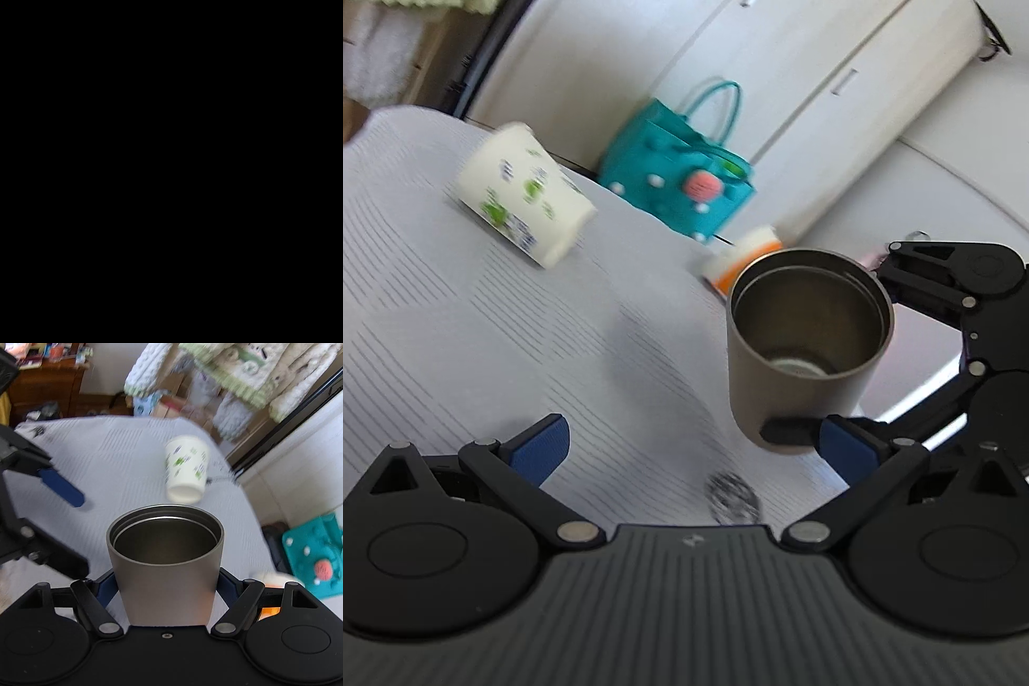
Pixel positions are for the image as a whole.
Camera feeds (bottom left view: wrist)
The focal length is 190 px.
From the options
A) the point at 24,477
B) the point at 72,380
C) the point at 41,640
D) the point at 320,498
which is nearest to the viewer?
the point at 41,640

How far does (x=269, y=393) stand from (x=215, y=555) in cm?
73.5

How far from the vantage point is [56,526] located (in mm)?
198

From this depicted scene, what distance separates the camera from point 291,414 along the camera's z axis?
46.9 cm

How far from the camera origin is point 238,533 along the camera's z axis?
0.329 m

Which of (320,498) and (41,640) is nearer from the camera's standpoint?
(41,640)

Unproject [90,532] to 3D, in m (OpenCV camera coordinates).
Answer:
(-0.095, 0.021, 0.216)

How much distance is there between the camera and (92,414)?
1.178 meters

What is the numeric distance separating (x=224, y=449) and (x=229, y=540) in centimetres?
93.7

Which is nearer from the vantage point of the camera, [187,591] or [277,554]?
[187,591]

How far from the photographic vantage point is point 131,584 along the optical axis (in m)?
0.095

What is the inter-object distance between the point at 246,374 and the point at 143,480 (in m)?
0.507

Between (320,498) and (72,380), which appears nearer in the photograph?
(320,498)

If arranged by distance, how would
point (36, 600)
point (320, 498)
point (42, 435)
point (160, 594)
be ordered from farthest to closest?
1. point (320, 498)
2. point (42, 435)
3. point (160, 594)
4. point (36, 600)

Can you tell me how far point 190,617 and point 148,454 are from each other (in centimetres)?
26.7

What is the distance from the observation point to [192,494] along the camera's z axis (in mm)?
276

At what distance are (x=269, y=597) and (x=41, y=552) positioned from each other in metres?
0.119

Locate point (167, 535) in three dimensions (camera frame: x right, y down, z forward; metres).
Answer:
(-0.003, 0.016, 0.149)

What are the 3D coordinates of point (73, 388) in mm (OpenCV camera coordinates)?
(-500, -666, 774)

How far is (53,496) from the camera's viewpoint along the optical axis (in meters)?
0.212

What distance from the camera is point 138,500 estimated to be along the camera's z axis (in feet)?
0.875

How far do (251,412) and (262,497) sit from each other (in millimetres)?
409

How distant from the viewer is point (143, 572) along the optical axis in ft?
0.286
